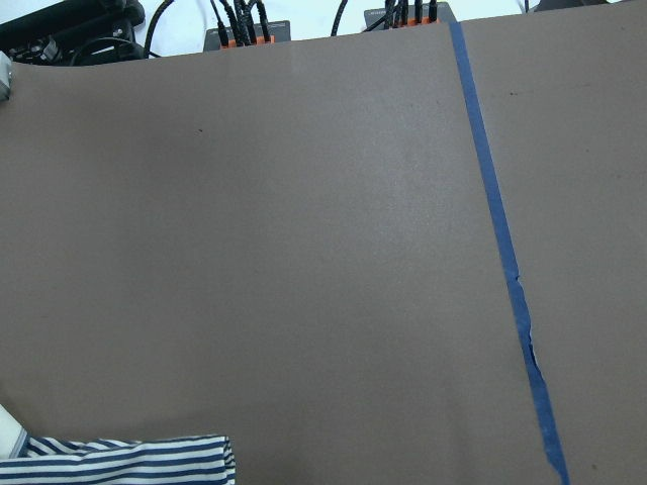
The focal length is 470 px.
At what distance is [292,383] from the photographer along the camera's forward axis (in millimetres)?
303

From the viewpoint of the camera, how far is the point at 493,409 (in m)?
0.29

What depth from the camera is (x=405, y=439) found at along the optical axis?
0.29m

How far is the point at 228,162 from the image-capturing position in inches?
14.23

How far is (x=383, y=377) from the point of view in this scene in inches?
11.87

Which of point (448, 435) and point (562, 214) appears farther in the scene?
point (562, 214)

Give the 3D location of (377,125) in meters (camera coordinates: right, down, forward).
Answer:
(0.041, -0.090, 0.366)

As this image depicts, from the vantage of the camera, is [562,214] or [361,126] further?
[361,126]

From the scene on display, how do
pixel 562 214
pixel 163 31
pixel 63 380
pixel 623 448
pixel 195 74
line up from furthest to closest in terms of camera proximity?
1. pixel 163 31
2. pixel 195 74
3. pixel 562 214
4. pixel 63 380
5. pixel 623 448

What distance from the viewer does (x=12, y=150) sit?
37.4cm

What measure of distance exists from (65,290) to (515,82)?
0.38 metres

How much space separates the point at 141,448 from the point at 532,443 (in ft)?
0.79

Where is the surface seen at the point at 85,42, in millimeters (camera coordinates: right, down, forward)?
(-256, -212, 499)

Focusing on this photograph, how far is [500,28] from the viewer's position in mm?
393

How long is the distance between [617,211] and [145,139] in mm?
358

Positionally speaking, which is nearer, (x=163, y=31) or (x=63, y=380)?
(x=63, y=380)

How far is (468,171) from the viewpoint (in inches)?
13.73

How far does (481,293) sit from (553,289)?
0.158 ft

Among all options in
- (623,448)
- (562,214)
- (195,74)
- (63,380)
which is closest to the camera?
(623,448)

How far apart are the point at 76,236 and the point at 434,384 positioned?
275 mm

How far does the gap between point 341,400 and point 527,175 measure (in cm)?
21.0

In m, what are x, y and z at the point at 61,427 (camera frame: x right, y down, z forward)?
(-0.170, 0.121, 0.301)

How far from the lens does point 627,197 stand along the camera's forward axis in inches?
13.21
